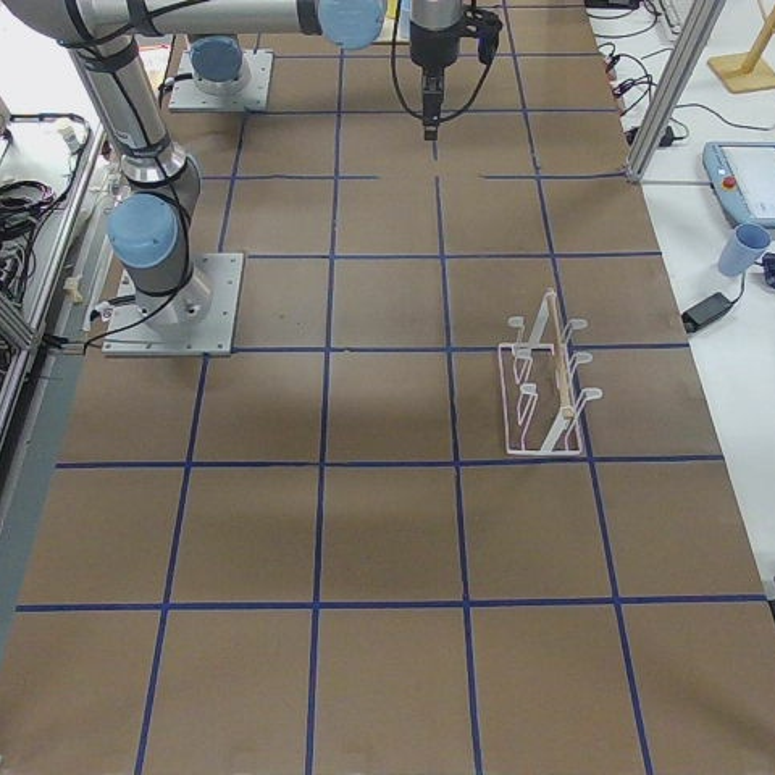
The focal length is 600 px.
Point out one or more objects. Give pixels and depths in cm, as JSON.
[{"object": "aluminium frame post", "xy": [698, 31], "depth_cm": 110.1}, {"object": "white wire cup rack", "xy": [543, 406], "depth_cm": 111.5}, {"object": "blue cup on desk", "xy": [746, 241], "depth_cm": 130.1}, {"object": "black desk power brick", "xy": [711, 307], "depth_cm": 129.2}, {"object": "wooden stand", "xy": [738, 73], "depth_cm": 171.1}]
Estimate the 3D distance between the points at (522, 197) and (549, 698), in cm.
102.6
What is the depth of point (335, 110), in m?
1.542
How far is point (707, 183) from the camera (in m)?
1.491
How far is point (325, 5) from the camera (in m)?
0.663
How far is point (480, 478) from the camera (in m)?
1.048
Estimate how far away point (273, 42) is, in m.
1.688
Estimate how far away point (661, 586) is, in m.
0.953
